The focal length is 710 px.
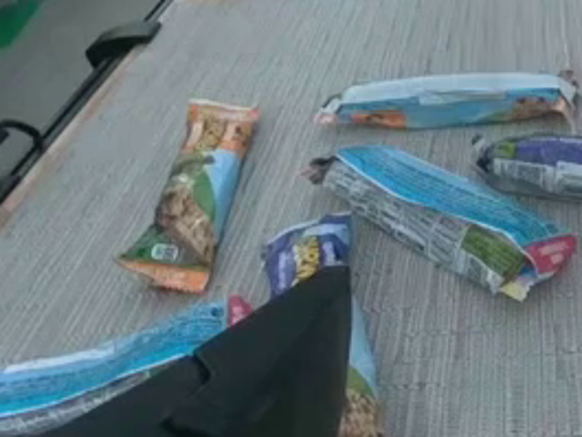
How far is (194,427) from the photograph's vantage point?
6.3 centimetres

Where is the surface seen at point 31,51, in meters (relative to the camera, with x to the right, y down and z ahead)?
(-0.963, -0.640, 2.907)

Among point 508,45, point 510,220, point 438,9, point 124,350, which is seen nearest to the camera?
point 510,220

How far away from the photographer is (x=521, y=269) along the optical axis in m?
0.245

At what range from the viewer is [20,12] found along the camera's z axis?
335.2 centimetres

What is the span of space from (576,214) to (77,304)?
8.88 inches

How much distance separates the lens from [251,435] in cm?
6.8

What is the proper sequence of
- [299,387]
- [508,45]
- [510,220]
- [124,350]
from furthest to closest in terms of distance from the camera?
[508,45] > [124,350] > [510,220] > [299,387]

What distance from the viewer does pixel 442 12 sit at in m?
0.456

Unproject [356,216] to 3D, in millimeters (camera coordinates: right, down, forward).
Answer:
(30, -1, 322)

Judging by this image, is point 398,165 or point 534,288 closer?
point 534,288

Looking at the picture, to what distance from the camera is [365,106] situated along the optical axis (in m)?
0.361

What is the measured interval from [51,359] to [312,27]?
0.286 m

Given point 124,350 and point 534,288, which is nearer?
point 534,288

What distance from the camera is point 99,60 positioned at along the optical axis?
595 mm

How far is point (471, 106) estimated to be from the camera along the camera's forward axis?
334 millimetres

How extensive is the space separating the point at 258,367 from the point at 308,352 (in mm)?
10

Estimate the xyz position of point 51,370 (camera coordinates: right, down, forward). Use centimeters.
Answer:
(-8.7, 5.6, 29.4)

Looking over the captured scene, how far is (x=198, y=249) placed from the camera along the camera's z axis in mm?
327

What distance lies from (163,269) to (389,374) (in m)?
0.118

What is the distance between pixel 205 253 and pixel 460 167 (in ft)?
0.394

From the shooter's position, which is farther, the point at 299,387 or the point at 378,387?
the point at 378,387
